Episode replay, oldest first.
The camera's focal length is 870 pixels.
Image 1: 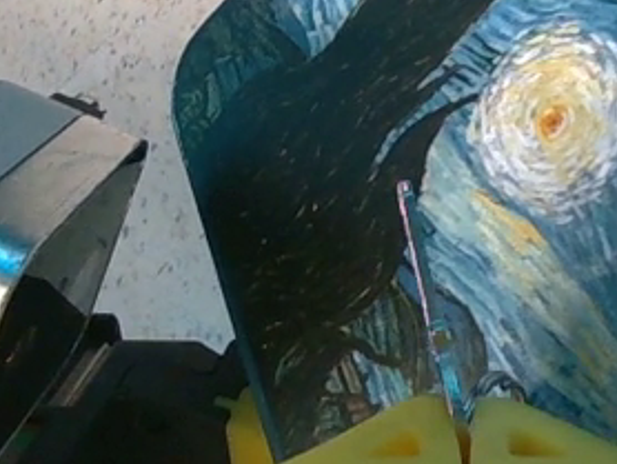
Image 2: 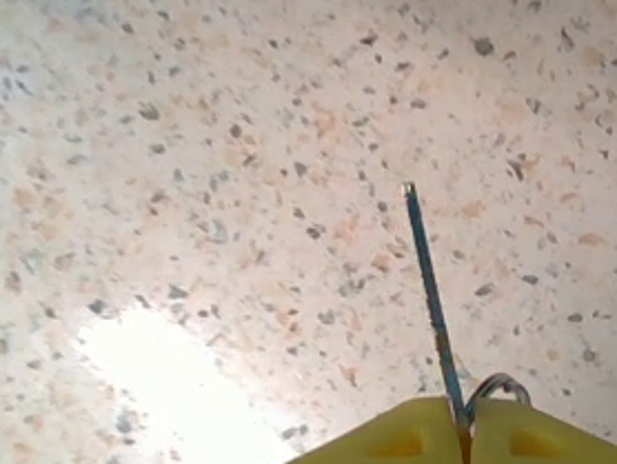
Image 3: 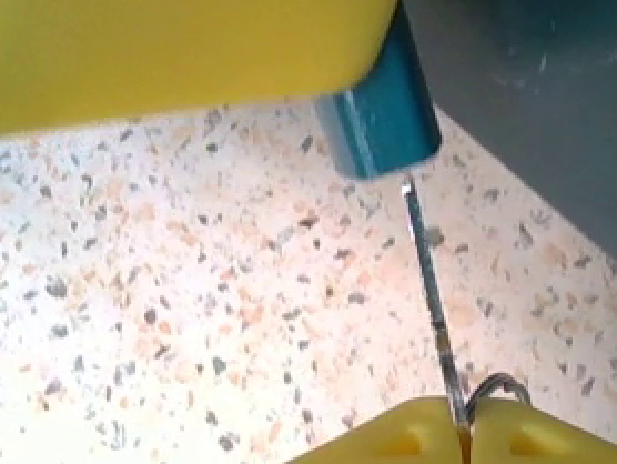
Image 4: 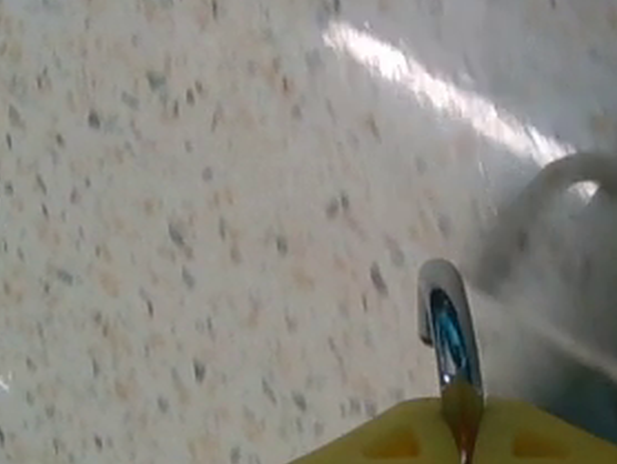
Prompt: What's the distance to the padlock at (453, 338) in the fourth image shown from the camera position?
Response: around 10.7 centimetres

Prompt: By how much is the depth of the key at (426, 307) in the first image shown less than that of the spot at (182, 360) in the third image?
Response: 4.6 centimetres

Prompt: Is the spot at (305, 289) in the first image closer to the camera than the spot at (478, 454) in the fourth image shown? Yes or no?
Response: no

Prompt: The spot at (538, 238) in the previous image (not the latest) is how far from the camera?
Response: around 14.0 centimetres

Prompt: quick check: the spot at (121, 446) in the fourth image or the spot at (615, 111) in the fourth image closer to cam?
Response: the spot at (615, 111) in the fourth image

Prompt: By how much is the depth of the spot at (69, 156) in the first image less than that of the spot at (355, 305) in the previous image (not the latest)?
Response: 2.6 centimetres

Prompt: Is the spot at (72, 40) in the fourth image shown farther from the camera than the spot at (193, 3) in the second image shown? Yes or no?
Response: no

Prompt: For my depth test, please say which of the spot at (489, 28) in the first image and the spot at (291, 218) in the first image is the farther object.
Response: the spot at (291, 218) in the first image

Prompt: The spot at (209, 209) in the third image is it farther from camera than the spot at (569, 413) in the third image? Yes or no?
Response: yes

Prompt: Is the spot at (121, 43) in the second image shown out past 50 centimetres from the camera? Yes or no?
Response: no

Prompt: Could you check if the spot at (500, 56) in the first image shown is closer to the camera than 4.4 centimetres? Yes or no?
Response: no

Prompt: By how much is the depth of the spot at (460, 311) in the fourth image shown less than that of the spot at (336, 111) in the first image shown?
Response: 2.0 centimetres

